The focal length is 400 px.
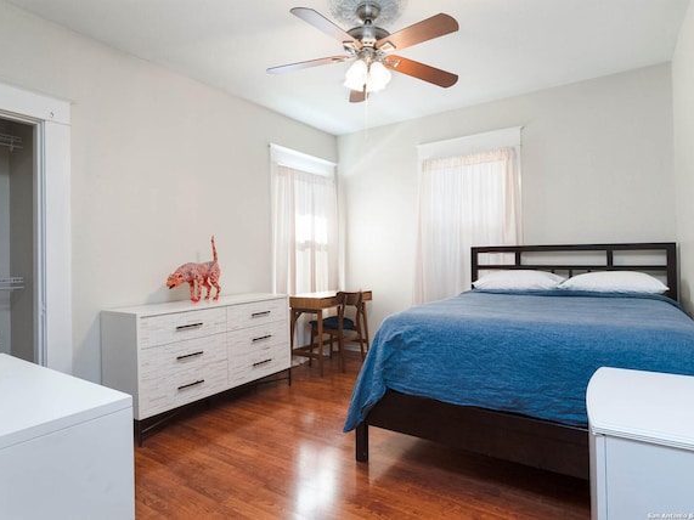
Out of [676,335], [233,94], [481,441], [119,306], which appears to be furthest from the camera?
[233,94]

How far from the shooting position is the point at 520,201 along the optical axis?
11.9 ft

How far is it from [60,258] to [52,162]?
22.8 inches

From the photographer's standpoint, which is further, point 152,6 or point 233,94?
point 233,94

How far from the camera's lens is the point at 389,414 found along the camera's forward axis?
2076 millimetres

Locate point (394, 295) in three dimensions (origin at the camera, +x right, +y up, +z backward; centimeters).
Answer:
(54, -41, -444)

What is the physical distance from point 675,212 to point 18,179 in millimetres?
4865

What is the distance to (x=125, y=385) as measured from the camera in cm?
250

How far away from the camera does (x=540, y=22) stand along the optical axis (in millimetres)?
2458

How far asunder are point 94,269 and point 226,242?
1.07 meters

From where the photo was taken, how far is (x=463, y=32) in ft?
8.41

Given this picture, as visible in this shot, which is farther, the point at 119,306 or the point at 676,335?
the point at 119,306

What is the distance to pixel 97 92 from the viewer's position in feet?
8.87

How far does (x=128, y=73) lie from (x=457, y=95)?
106 inches

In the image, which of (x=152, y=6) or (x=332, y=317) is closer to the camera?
(x=152, y=6)

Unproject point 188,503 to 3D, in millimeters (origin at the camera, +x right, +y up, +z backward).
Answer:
(-712, -1104, -1824)

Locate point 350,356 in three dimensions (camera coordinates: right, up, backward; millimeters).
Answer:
(48, -1097, -4490)

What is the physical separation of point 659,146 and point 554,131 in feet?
2.61

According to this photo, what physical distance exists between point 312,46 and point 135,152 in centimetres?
147

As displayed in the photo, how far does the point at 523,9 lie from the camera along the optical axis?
2317mm

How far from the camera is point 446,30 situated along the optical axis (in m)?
1.87

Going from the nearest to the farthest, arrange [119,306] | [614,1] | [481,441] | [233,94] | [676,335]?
1. [676,335]
2. [481,441]
3. [614,1]
4. [119,306]
5. [233,94]

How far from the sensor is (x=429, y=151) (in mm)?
4146
